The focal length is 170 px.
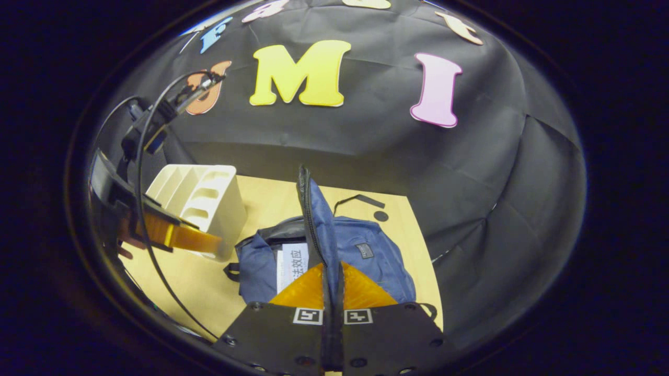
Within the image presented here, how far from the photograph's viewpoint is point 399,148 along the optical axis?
547mm

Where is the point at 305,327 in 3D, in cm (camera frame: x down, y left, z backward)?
(6.2, 1.1, -5.7)

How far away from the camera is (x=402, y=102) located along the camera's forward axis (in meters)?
0.42

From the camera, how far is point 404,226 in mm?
587

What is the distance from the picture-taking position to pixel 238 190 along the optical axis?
468 millimetres

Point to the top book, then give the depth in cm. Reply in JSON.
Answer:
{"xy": [292, 264], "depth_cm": 39.8}

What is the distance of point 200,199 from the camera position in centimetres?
36.3

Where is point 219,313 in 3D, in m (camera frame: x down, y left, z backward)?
(0.306, 0.277, -0.268)

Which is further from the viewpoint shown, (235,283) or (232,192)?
(232,192)

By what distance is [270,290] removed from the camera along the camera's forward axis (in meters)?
0.34

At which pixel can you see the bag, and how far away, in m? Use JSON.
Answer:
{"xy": [366, 256], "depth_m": 0.426}

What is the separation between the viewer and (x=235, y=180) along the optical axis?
43.6cm

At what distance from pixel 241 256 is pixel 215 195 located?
7.73 inches

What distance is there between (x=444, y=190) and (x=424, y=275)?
412 millimetres

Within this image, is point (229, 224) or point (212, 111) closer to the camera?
point (229, 224)

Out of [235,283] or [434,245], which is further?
[434,245]

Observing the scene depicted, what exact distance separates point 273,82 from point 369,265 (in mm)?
746

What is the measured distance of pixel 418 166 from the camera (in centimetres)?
59.3

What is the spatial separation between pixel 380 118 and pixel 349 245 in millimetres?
459
